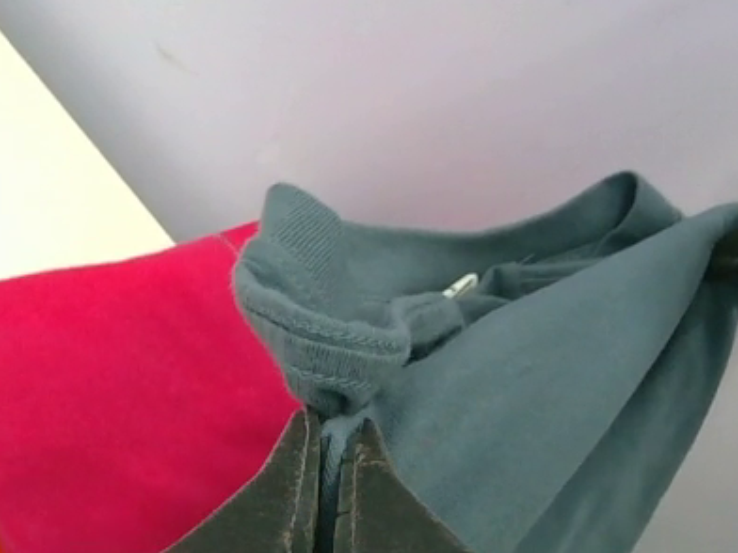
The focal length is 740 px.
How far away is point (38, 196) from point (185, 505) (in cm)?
27.0

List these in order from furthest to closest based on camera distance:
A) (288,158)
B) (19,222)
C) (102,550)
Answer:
(288,158), (19,222), (102,550)

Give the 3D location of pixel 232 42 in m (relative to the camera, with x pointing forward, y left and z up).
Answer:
(0.502, 0.090, 0.154)

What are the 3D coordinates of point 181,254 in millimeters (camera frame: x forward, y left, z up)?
(364, 92, 10)

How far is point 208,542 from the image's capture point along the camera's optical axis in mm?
84

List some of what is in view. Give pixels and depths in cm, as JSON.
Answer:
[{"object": "magenta-pink t-shirt", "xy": [89, 410], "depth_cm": 27.7}]

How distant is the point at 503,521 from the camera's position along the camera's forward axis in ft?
0.574

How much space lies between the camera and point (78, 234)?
0.467 metres

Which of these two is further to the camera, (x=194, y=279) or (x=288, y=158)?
(x=288, y=158)

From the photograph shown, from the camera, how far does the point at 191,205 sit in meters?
0.549

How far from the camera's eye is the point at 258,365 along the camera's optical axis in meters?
0.345

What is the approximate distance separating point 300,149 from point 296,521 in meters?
0.424

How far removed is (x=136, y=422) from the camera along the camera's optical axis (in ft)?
0.943

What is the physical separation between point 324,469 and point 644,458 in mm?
155

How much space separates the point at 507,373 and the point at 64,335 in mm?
186

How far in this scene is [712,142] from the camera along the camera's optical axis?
38.2 centimetres

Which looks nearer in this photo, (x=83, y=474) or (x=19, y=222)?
(x=83, y=474)

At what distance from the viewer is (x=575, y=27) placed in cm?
40.1
